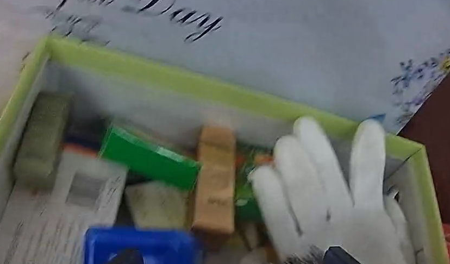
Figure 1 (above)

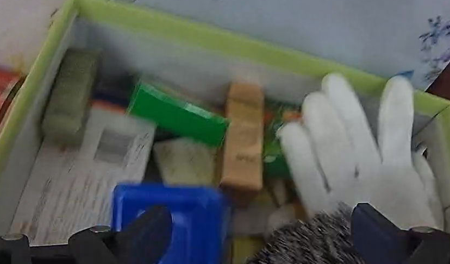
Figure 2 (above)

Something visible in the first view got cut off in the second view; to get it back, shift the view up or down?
Up
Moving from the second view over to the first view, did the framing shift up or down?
Up
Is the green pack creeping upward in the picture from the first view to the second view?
Yes
